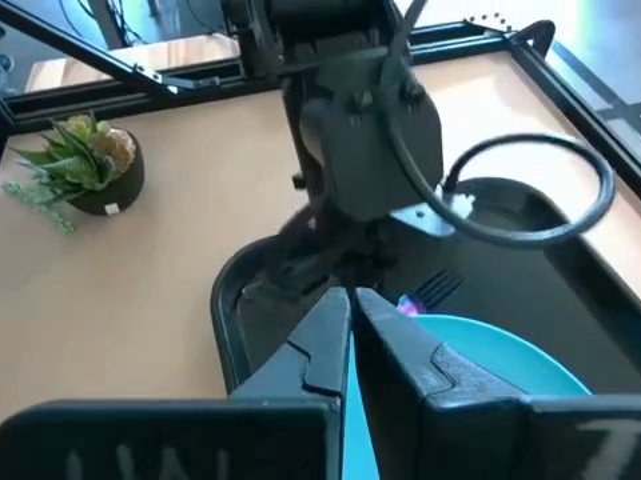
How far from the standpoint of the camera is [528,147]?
1.729 feet

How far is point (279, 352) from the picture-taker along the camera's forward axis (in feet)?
0.233

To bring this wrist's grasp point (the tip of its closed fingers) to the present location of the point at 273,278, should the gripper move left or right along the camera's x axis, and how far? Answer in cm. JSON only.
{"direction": "left", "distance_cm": 4.1}

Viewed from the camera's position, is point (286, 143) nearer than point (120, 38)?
Yes

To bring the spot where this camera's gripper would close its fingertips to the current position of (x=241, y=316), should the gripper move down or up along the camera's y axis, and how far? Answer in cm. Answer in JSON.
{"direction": "down", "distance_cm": 5.5}

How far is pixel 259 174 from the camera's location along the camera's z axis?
51.3cm

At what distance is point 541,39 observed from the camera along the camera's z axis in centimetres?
63.9

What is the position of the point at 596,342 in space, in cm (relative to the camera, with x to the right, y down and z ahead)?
(24.2, 9.0, 37.7)

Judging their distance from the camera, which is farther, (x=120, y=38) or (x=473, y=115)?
(x=120, y=38)

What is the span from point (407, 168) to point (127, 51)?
26.00 inches

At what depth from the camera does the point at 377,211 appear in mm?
216

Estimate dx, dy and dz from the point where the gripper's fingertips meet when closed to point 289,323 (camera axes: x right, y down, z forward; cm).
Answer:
(-3.9, 6.0, 29.3)

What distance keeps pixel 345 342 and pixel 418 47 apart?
2.178ft

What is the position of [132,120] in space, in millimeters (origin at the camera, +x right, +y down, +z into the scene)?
(-256, -163, 580)

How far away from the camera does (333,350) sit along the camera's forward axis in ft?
0.235

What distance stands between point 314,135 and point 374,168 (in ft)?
0.108

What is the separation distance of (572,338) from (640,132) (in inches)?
74.70

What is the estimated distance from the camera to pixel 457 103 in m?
0.579

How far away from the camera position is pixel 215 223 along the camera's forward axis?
1.542 ft

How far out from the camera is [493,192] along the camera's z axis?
1.539 ft

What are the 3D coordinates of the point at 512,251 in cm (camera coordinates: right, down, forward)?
(19.4, 1.2, 43.7)

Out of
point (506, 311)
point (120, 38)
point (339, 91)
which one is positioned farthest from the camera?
point (120, 38)

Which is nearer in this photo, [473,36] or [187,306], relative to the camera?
[187,306]

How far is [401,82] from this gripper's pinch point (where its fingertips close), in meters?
0.130

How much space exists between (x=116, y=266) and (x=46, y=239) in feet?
0.320

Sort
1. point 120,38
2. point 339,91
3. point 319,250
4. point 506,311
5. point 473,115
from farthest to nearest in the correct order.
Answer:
1. point 120,38
2. point 473,115
3. point 506,311
4. point 319,250
5. point 339,91

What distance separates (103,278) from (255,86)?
0.330m
